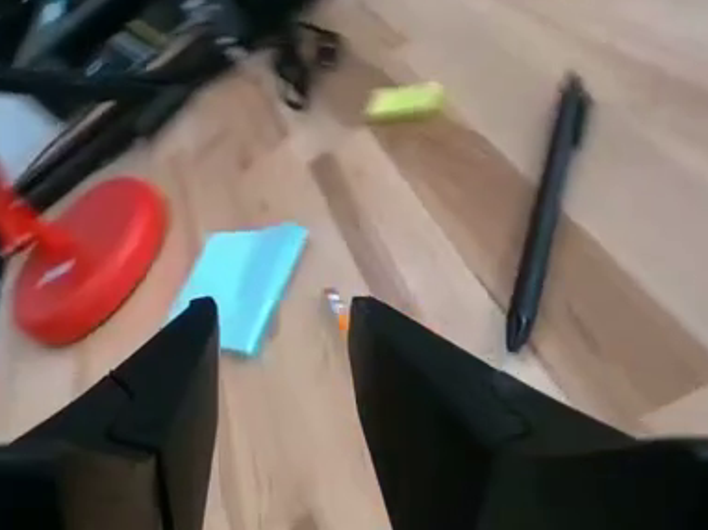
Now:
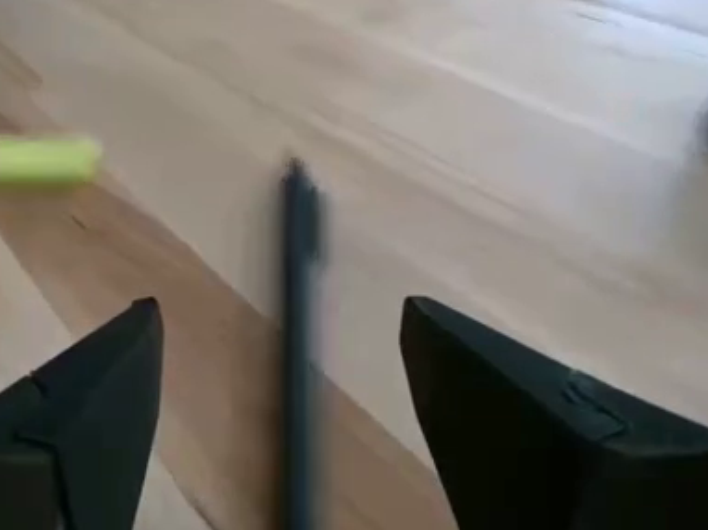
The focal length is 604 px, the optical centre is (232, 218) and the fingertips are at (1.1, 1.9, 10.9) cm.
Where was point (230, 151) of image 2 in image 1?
[535, 74]
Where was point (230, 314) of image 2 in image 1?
[515, 185]
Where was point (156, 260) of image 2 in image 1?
[474, 157]
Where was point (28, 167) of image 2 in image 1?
[398, 106]
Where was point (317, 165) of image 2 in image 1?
[595, 75]
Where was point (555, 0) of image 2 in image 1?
out of view
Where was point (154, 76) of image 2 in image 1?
[485, 22]
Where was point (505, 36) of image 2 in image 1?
out of view
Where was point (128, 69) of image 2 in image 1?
[466, 20]
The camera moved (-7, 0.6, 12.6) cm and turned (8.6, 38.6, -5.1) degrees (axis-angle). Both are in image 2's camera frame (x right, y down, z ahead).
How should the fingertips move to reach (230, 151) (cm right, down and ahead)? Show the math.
In image 1: (535, 74)
Lens distortion: small
Corrected for the turn = (535, 74) rotated by (-8.6, -38.6, 5.1) degrees = (109, 186)
Shift in x = 109 - 230 = -121 px
Pixels from centre = 109 - 232 = -123 px
Depth = (focal length * move right - pixels from centre * move ahead) / shift = (604 * (-7) - (-123) * 12.6) / (-121) = (-4228 - (-1549.8)) / (-121) = -2678.2 / (-121) = 22.1 cm
Right of the camera = (x - centre x) * depth / focal length = (230 - 232) * 22.1 / 604 = -0.1 cm
Down from the camera = (y - centre y) * depth / focal length = (151 - 218) * 22.1 / 604 = -2.5 cm
From the fingertips = (right, down, depth) - fingertips = (-0.1, -2.5, 22.1) - (1.1, 1.9, 10.9) = (-1.2, -4.4, 11.2) cm
Would closing now pinch that exact spot? no
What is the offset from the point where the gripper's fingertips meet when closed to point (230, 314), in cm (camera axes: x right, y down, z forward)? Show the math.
In image 1: (515, 185)
Lens distortion: small
Corrected for the turn = (515, 185) rotated by (-8.6, -38.6, 5.1) degrees = (85, 284)
Shift in x = 85 - 230 = -145 px
Pixels from centre = 85 - 232 = -147 px
Depth = (focal length * move right - pixels from centre * move ahead) / shift = (604 * (-7) - (-147) * 12.6) / (-145) = (-4228 - (-1852.2)) / (-145) = -2375.8 / (-145) = 16.4 cm
Right of the camera = (x - centre x) * depth / focal length = (230 - 232) * 16.4 / 604 = -0.1 cm
Down from the camera = (y - centre y) * depth / focal length = (314 - 218) * 16.4 / 604 = 2.6 cm
From the fingertips = (right, down, depth) - fingertips = (-0.1, 2.6, 16.4) - (1.1, 1.9, 10.9) = (-1.2, 0.7, 5.5) cm
Would closing now pinch that exact spot? no
